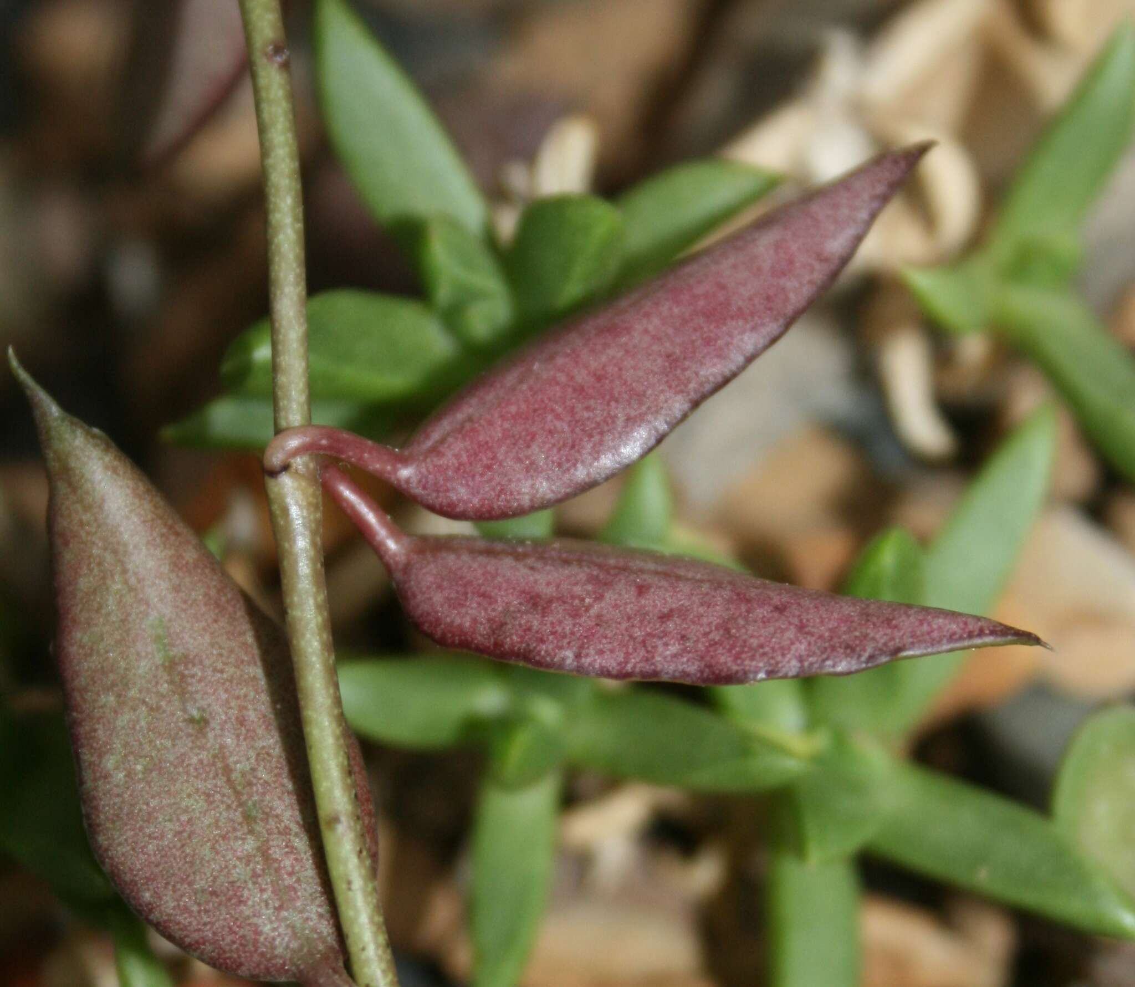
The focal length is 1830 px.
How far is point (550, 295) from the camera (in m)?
0.059
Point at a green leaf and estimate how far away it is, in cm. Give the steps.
Location: (978, 550)
Edge pixels: (894, 732), (1047, 407)
Size in pixels = √((1047 − 894)² + (732 − 407)²) = 359 px
True size ≈ 1.3 cm
Depth = focal length × true size ÷ size in pixels = 1830 × 1.3 ÷ 359 = 6.6 cm
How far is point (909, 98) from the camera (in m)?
0.084
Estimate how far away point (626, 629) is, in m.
0.046
